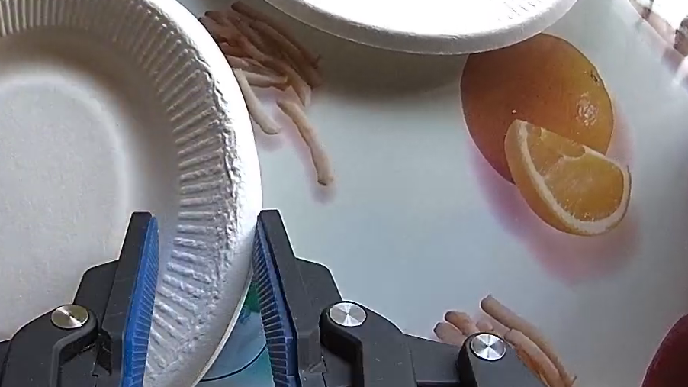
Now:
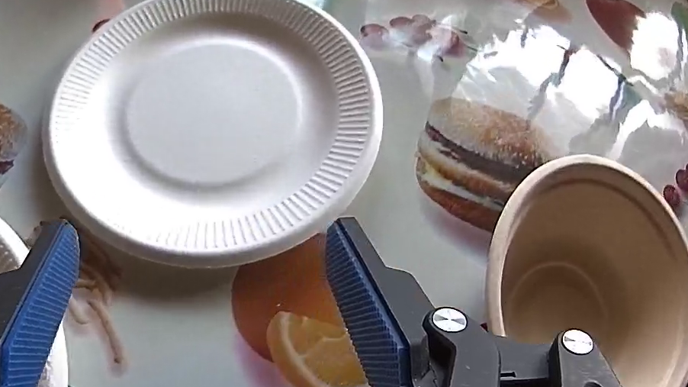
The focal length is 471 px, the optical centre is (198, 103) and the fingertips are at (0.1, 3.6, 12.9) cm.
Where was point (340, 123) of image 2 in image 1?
out of view
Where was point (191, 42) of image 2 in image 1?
out of view
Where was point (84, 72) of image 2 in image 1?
out of view
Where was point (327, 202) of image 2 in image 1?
out of view
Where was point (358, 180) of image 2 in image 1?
out of view
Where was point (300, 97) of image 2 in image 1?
out of view
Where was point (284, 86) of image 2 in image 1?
out of view
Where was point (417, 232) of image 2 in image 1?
[633, 49]
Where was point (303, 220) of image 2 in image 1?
[530, 11]
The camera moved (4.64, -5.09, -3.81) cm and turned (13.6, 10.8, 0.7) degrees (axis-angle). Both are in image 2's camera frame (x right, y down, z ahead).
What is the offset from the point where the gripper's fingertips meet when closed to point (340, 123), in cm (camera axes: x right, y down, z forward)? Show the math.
Match in image 1: out of view, so can't triangulate
Depth ~ 22.6 cm
Right of the camera ~ 7.1 cm
Down from the camera ~ 1.0 cm
Offset = (right, down, depth) - fingertips = (7.1, 1.0, 22.6) - (0.1, 3.6, 12.9) = (7.0, -2.6, 9.7) cm
Between the fingers? no
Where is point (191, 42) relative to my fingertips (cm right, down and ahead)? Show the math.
Match in image 1: out of view, so can't triangulate
Depth ~ 27.7 cm
Right of the camera = (x - centre x) * depth / focal length = (191 - 198) * 27.7 / 471 = -0.4 cm
Down from the camera = (y - centre y) * depth / focal length = (42 - 103) * 27.7 / 471 = -3.6 cm
Offset = (right, down, depth) - fingertips = (-0.4, -3.6, 27.7) - (0.1, 3.6, 12.9) = (-0.5, -7.2, 14.8) cm
Between the fingers? no
